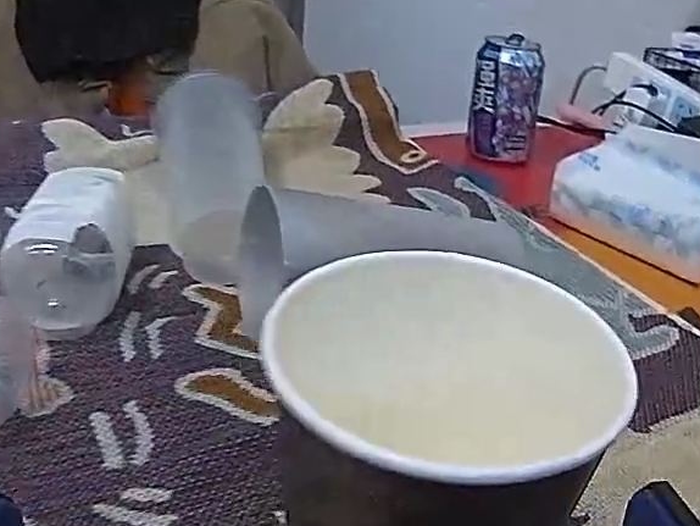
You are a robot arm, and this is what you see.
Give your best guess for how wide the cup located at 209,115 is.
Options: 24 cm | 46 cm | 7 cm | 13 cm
7 cm
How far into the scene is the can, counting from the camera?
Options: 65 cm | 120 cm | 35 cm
65 cm
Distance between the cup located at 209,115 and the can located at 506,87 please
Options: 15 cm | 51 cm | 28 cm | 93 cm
28 cm
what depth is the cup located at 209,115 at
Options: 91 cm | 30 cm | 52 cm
52 cm
